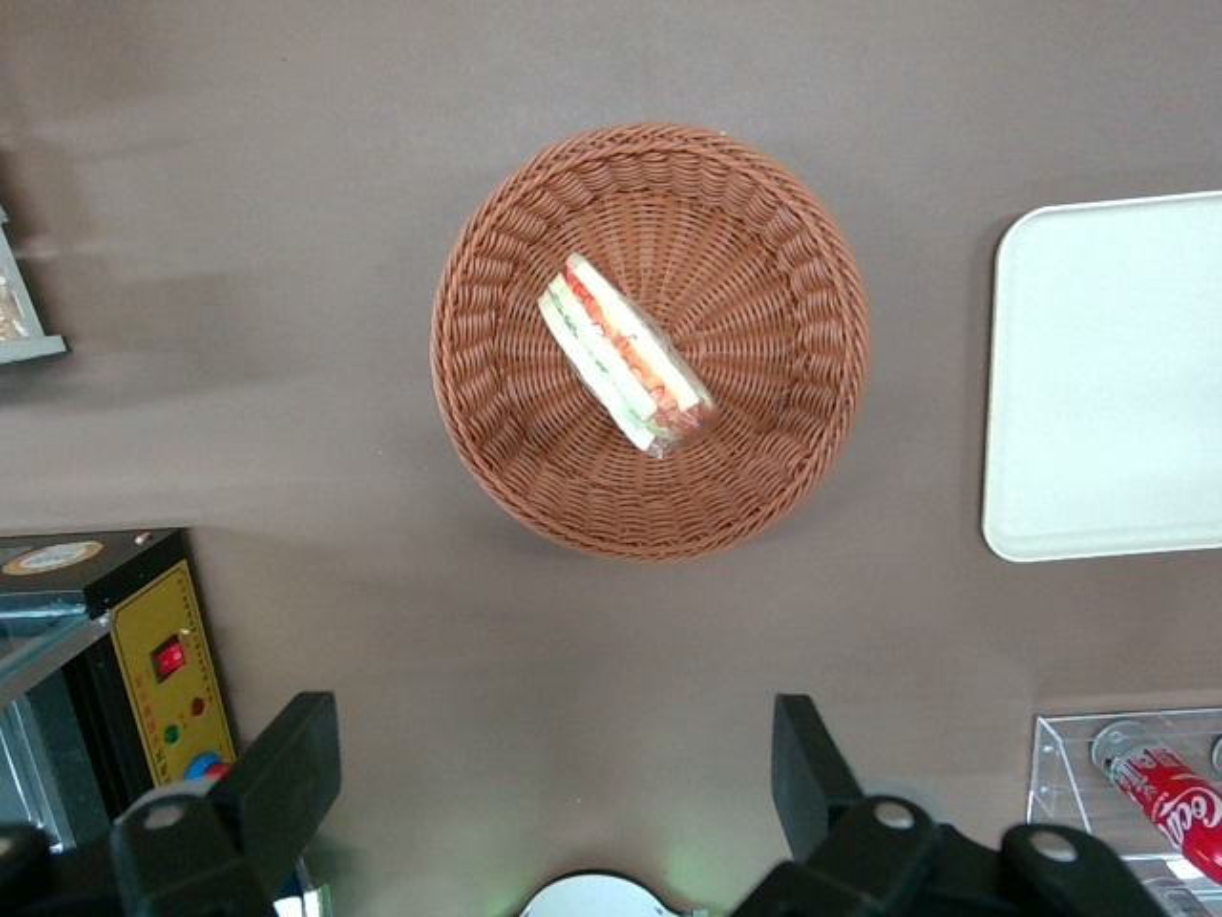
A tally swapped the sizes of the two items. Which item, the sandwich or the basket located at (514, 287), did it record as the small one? the basket
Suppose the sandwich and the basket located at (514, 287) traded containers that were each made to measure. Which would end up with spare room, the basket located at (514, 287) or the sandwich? the sandwich
